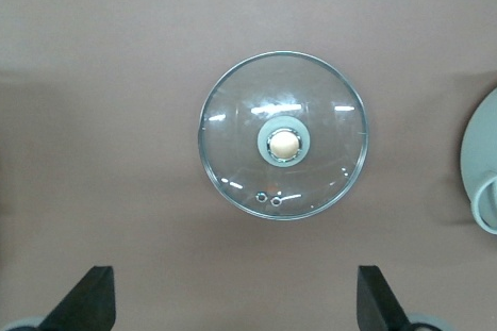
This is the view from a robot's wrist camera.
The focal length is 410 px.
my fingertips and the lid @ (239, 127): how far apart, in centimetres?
42.5
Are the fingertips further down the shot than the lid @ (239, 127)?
yes
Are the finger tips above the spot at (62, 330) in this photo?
yes
